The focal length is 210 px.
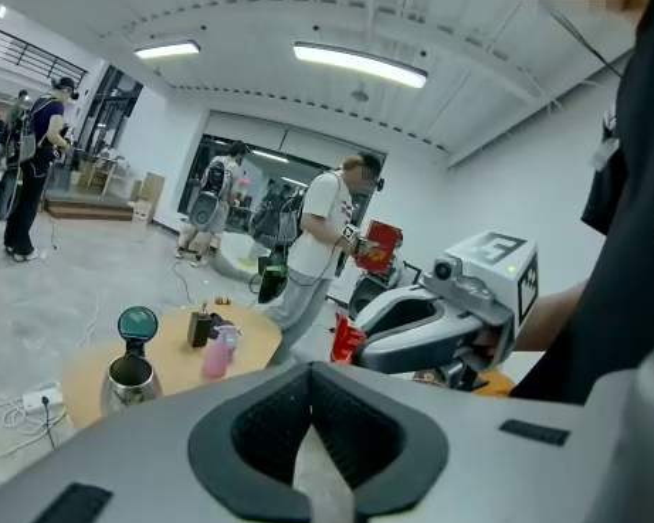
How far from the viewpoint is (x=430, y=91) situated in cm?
185.8

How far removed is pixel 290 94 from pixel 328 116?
71.8 cm

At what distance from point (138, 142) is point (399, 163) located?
530.4cm

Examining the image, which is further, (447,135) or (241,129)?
(241,129)

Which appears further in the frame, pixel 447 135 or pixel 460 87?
pixel 447 135

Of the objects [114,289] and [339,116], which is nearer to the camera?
[114,289]

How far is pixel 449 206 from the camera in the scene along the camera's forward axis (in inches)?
113.76

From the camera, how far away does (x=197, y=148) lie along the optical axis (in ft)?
11.53

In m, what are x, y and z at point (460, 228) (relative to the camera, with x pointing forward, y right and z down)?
(2.460, 1.669, -0.409)

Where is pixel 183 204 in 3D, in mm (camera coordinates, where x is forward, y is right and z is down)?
(3664, -2832, -1150)

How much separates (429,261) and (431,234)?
441 millimetres

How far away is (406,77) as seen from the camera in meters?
1.44

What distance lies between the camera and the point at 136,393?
0.931 ft

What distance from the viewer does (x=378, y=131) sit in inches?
121.37

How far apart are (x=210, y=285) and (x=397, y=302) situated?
8.209 ft

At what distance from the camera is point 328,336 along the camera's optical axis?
2258mm

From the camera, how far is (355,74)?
202.2cm
